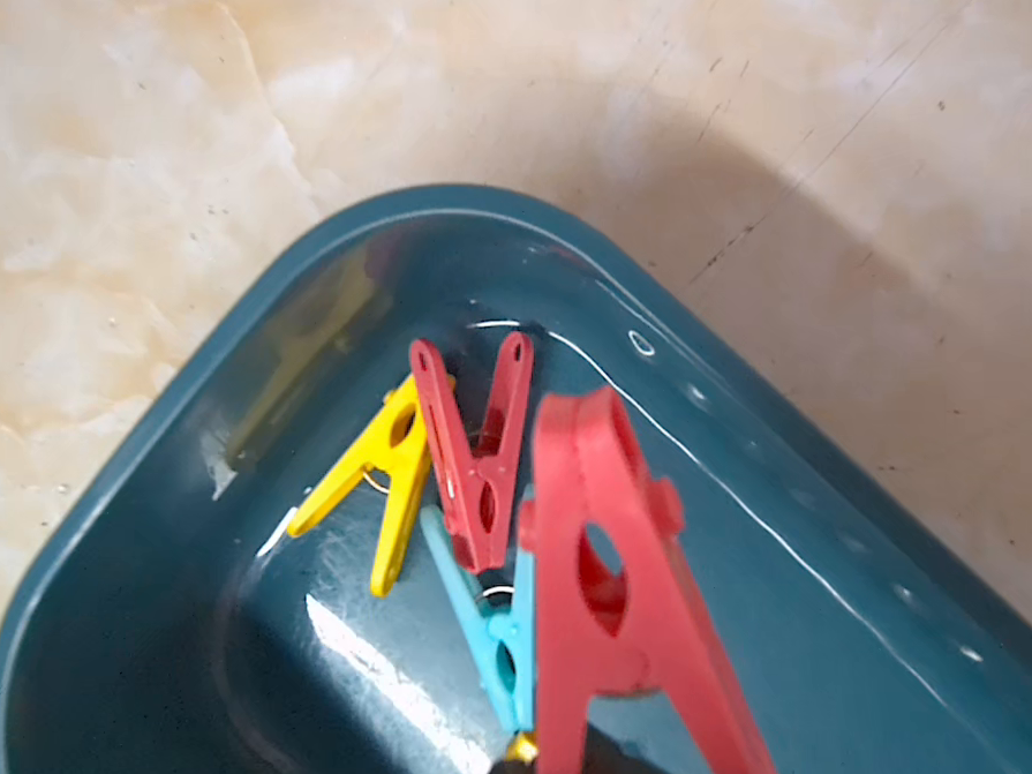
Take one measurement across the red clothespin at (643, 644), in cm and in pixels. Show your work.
True span ≈ 1.9 cm
Endpoints: (536, 683), (709, 621)
Apparent span = √((709 - 536)² + (683 - 621)²) = 184 px
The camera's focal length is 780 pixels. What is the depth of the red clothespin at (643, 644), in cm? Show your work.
Depth = focal length · true span / apparent span = 780 · 1.9 / 184 = 8.1 cm
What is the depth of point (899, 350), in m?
0.198
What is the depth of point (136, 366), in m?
0.224
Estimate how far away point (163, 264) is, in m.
0.224
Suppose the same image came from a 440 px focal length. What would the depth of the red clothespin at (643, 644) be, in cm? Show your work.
Depth = focal length · true span / apparent span = 440 · 1.9 / 184 = 4.5 cm
